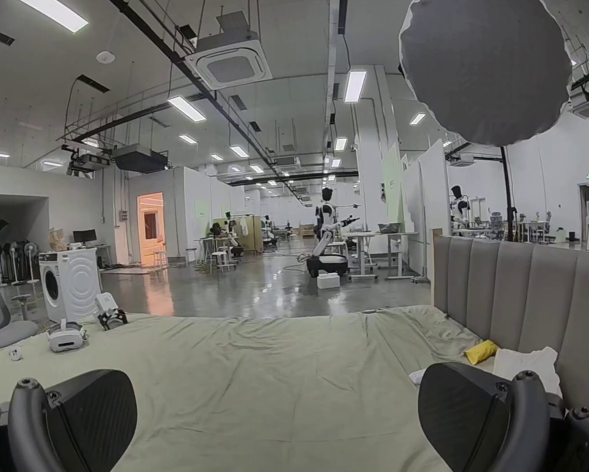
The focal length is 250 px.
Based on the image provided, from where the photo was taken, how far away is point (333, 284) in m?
3.636

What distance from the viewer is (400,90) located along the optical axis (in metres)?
6.200

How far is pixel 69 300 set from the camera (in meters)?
1.968

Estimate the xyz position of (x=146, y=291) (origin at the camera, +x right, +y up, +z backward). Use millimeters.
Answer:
(-2688, -992, -4017)

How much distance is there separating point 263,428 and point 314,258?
3.919 metres

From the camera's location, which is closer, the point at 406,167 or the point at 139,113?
the point at 406,167

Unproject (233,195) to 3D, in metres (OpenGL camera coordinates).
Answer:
(-1.922, 1.295, -7.765)

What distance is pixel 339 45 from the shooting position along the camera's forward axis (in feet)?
16.019

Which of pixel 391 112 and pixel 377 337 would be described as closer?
pixel 377 337

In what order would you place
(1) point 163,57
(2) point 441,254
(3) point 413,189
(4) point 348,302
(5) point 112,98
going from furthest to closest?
1. (5) point 112,98
2. (1) point 163,57
3. (3) point 413,189
4. (4) point 348,302
5. (2) point 441,254

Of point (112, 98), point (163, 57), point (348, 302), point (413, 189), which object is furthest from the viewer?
point (112, 98)

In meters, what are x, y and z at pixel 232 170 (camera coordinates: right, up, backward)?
(-1.988, 2.147, -7.896)

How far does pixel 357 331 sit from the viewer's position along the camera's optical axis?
975 mm

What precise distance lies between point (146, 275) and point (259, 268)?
2938 millimetres

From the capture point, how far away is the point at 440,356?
66.7 centimetres

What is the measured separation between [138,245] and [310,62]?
7.268 metres

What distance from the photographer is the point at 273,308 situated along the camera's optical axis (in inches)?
116.04

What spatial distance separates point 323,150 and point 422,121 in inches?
140.61

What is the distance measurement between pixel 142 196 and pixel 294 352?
26.520ft

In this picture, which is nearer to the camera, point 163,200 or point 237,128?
point 237,128

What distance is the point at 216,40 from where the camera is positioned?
266.5cm

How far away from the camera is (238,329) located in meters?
1.072

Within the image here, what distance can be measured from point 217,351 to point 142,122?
26.625 feet
